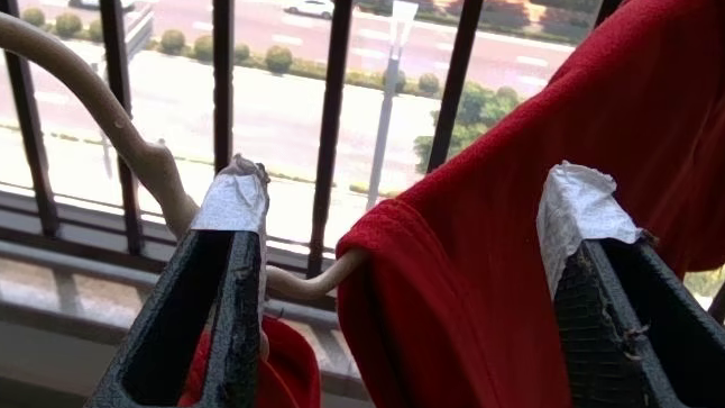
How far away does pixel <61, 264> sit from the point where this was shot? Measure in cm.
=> The depth is 104.4 centimetres.
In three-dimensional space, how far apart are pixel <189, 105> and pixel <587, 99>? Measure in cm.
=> The distance is about 79.5 centimetres.
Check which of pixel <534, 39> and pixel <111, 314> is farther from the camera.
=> Pixel <111, 314> is deeper.
